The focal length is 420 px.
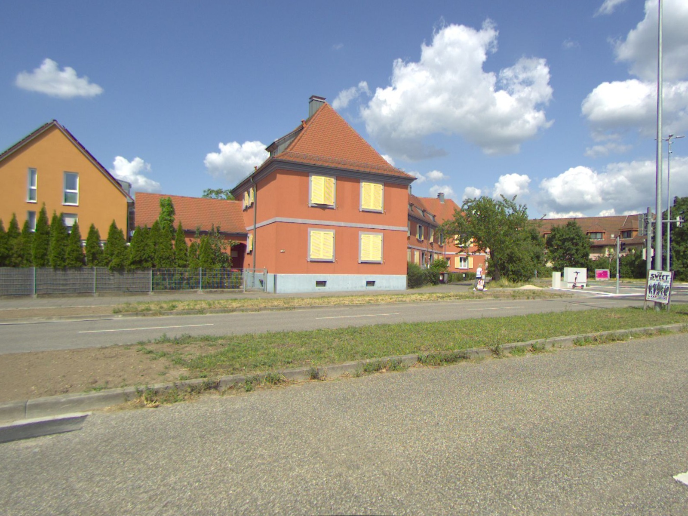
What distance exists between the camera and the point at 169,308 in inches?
561

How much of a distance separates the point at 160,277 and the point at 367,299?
33.2 feet

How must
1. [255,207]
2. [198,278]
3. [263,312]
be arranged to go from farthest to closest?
[255,207]
[198,278]
[263,312]

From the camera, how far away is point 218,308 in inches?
588

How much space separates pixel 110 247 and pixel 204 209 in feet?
27.9

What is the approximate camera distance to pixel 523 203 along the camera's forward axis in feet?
99.9

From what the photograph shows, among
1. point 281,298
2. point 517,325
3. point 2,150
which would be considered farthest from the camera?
point 2,150

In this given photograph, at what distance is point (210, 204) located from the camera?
27623mm

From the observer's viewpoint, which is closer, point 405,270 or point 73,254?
point 73,254

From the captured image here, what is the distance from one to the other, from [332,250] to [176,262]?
25.2 feet

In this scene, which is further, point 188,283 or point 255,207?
point 255,207

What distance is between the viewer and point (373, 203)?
23.6 metres

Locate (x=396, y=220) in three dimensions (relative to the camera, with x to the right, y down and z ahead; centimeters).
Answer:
(306, -205, 2436)

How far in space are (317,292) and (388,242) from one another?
5.65 meters

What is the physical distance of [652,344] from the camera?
7.40m

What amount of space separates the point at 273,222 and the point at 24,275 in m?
10.5

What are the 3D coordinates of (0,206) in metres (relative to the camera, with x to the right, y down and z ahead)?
(-22.86, -3.29, 29.06)

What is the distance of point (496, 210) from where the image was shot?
2993 centimetres

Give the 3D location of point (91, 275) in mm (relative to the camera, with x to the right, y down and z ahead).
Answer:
(-11003, 746, 18893)

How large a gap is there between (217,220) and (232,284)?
3333 millimetres

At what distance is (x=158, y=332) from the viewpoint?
9.23 meters

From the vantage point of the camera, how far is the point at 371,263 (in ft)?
77.6
